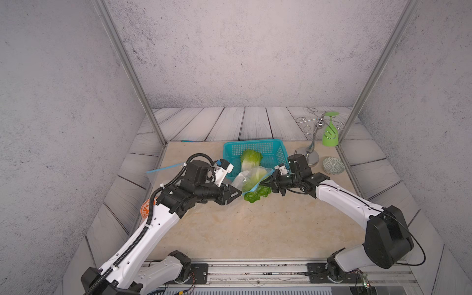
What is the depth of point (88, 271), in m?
0.387
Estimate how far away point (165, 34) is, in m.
0.802
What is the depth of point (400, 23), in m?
0.757
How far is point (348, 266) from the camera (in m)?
0.599
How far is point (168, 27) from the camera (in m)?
0.784
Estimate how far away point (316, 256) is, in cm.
79.4
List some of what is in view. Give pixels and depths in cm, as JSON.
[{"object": "green plastic goblet", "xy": [331, 136], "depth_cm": 86.8}, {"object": "aluminium front rail", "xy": [234, 272], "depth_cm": 76.0}, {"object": "silver metal cup rack", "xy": [316, 118], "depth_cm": 93.2}]
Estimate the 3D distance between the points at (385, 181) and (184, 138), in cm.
115.4
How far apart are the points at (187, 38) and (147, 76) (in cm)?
29.1
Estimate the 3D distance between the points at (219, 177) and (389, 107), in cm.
84.0
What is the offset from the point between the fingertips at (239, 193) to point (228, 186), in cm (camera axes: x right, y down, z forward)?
-3.5, -3.5, -6.7
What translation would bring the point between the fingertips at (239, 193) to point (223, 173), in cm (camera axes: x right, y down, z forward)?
-5.3, -7.9, -5.9
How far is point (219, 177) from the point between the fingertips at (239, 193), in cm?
11.2
